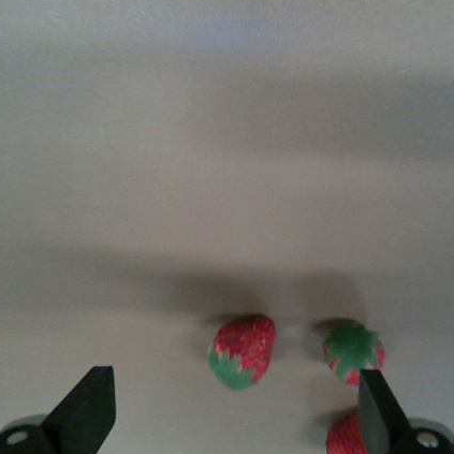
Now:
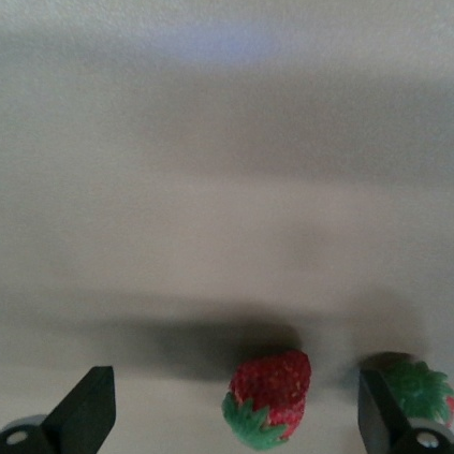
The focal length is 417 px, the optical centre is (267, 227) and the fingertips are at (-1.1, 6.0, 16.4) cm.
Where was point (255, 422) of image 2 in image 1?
[231, 368]
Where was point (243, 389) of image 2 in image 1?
[222, 345]
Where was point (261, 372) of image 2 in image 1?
[236, 333]
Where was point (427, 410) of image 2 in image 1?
[359, 358]
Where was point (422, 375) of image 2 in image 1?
[358, 332]
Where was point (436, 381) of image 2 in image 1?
[369, 337]
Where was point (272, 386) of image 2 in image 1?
[244, 342]
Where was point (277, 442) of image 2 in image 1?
[248, 384]
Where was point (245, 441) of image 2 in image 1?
[222, 382]
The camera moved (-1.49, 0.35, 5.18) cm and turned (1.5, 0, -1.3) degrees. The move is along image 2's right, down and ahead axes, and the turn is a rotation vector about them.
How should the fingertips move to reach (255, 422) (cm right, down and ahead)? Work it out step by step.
Same point in image 1: (231, 368)
Lens distortion: small
With the camera's turn undone = (231, 368) rotated by (-1.5, 0, 1.3) degrees = (227, 379)
Shift in y = 379 - 422 = -43 px
Pixels from centre = 379 - 227 = 152 px
Depth = (focal length * move down - pixels from centre * move ahead) / shift = (417 * 0.35 - 152 * 5.18) / (-43) = (145.95 - 787.36) / (-43) = -641.41 / (-43) = 14.9 cm
Right of the camera = (x - centre x) * depth / focal length = (255 - 267) * 14.9 / 417 = -0.4 cm
Down from the camera = (y - centre y) * depth / focal length = (422 - 227) * 14.9 / 417 = 7.0 cm
Offset = (right, down, depth) - fingertips = (-0.4, 7.0, 14.9) - (-1.1, 6.0, 16.4) = (0.7, 1.0, -1.5) cm
Between the fingers? yes
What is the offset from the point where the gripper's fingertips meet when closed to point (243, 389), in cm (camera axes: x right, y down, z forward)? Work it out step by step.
Same point in image 1: (222, 345)
Lens distortion: small
With the camera's turn undone = (222, 345) rotated by (-1.5, 0, 1.3) degrees = (219, 356)
Shift in y = 356 - 389 = -33 px
Pixels from centre = 356 - 227 = 129 px
Depth = (focal length * move down - pixels from centre * move ahead) / shift = (417 * 0.35 - 129 * 5.18) / (-33) = (145.95 - 668.22) / (-33) = -522.27 / (-33) = 15.8 cm
Right of the camera = (x - centre x) * depth / focal length = (243 - 267) * 15.8 / 417 = -0.9 cm
Down from the camera = (y - centre y) * depth / focal length = (389 - 227) * 15.8 / 417 = 6.1 cm
Offset = (right, down, depth) - fingertips = (-0.9, 6.1, 15.8) - (-1.1, 6.0, 16.4) = (0.2, 0.1, -0.6) cm
Between the fingers? yes
